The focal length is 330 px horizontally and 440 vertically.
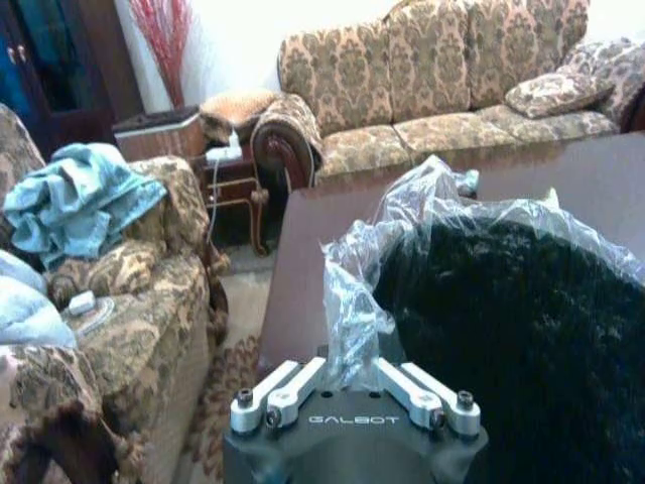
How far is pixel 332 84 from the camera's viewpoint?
2.264 metres

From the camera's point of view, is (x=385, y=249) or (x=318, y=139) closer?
(x=385, y=249)

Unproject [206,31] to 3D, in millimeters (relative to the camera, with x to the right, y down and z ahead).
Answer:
(-908, -1204, 2461)

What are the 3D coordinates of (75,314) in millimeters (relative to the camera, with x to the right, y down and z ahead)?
(-814, 170, 1052)

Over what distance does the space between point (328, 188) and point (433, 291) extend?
1156 millimetres

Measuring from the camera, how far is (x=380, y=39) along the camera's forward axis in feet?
7.303

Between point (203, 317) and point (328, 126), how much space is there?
141.4cm

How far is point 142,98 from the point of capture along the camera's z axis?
262.6 cm

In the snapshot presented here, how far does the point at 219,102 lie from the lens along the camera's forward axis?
2.233 meters

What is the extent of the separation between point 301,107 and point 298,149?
1.350 feet

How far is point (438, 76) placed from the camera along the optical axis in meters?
2.237

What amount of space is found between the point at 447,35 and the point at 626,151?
1271mm

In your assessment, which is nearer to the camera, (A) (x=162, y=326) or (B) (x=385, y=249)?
(B) (x=385, y=249)

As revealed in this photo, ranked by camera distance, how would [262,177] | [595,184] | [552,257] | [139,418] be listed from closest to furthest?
[552,257] < [139,418] < [595,184] < [262,177]

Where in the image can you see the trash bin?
[503, 334]

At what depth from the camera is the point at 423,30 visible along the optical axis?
2195 mm

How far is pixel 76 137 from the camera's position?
231.4 cm

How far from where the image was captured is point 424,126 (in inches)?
81.65
